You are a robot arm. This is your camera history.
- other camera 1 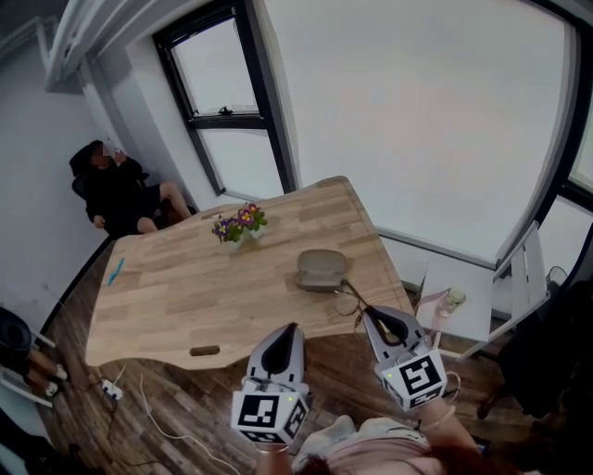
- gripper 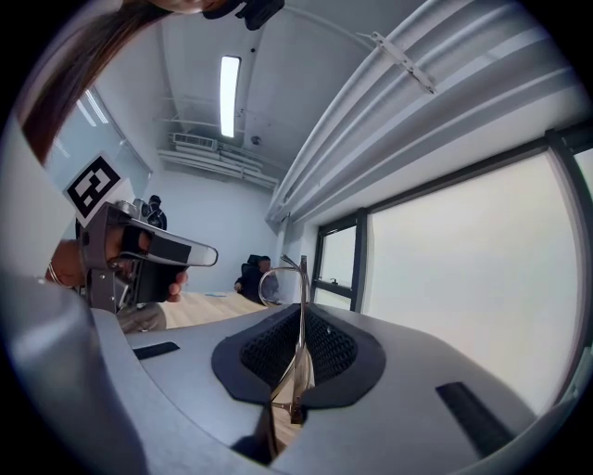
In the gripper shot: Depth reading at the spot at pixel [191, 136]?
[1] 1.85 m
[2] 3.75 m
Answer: 1
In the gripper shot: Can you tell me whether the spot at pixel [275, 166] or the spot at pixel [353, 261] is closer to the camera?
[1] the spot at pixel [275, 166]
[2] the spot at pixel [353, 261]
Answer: 2
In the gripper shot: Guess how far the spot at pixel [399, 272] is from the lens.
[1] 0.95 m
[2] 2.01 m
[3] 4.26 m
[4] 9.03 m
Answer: 1
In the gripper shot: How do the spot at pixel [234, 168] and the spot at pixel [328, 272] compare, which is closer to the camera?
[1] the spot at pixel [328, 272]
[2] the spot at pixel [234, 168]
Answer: 1
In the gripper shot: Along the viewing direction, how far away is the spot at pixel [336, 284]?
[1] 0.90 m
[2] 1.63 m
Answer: 2
